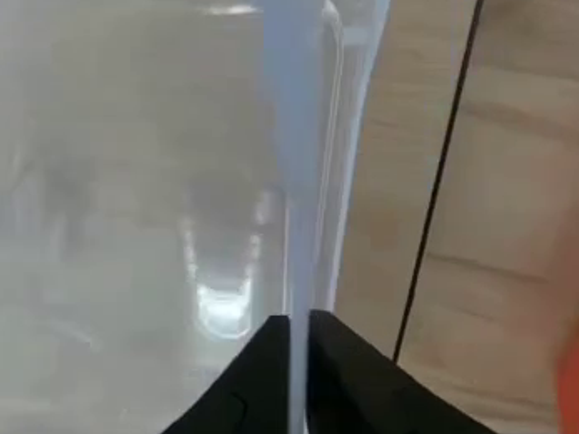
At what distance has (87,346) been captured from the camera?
265mm

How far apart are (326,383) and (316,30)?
0.507ft

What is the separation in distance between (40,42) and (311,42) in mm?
112

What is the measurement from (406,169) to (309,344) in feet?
0.46

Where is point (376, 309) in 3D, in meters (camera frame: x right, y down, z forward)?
(0.037, 0.041, 0.238)

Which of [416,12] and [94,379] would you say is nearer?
[416,12]

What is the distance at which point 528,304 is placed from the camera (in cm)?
22.9

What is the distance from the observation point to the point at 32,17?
216 millimetres

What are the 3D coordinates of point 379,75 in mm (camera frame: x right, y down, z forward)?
(33, -52, 207)

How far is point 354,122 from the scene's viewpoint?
0.699 ft

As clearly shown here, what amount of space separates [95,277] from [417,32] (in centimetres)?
17.6

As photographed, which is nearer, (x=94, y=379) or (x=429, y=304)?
(x=429, y=304)

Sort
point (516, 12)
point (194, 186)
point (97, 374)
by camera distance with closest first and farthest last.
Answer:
point (516, 12), point (194, 186), point (97, 374)

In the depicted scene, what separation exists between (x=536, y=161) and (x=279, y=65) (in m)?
0.10

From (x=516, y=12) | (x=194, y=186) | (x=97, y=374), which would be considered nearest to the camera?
(x=516, y=12)

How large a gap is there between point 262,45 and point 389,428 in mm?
173

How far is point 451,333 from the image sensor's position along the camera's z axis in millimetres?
240

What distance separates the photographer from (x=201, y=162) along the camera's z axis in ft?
0.74

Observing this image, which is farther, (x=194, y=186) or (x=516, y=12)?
(x=194, y=186)

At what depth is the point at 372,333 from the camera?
24.1cm

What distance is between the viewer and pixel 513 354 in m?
0.24

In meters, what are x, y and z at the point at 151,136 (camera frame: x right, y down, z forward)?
(-0.059, -0.034, 0.226)

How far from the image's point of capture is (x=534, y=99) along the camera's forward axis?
0.21 meters
